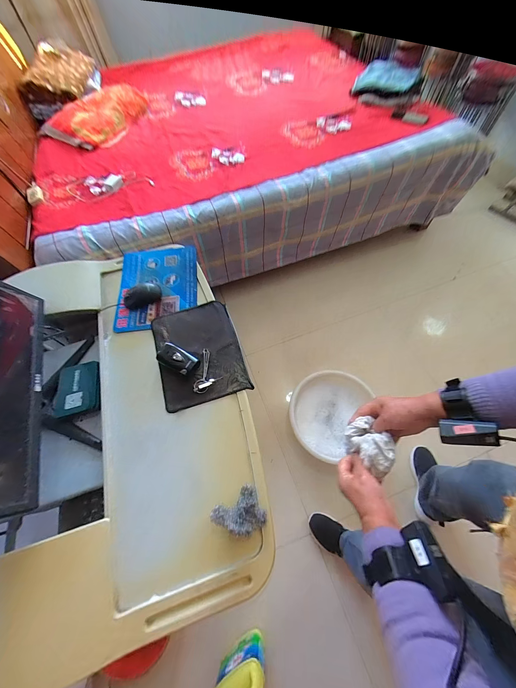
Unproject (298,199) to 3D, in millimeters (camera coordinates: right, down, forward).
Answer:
(172, -619, 1050)

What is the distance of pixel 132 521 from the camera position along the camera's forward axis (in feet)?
1.48

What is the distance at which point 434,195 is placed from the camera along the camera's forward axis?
49.65 inches

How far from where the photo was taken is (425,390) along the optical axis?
1.23 m

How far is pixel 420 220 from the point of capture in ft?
4.60

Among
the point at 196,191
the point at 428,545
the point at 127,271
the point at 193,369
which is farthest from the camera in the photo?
the point at 196,191

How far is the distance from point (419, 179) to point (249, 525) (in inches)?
60.28

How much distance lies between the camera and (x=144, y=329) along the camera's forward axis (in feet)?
1.97

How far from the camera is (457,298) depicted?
1.31 meters

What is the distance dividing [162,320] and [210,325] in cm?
12.4

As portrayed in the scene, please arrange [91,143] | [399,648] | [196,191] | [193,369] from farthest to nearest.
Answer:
[91,143], [196,191], [193,369], [399,648]

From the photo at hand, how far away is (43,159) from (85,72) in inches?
24.00

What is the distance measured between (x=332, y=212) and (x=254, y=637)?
1630 millimetres

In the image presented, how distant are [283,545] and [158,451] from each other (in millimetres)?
741

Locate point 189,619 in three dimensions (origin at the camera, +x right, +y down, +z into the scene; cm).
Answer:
(-10.2, 41.1, 36.6)

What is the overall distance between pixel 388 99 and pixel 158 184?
119.9 cm

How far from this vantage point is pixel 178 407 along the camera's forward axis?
1.685ft

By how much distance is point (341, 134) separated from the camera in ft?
3.95

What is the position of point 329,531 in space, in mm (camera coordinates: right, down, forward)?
(266, 695, 910)

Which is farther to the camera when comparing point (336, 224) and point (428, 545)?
point (336, 224)

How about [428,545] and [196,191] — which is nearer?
[428,545]

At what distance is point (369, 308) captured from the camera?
1359 mm

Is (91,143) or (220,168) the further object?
(91,143)
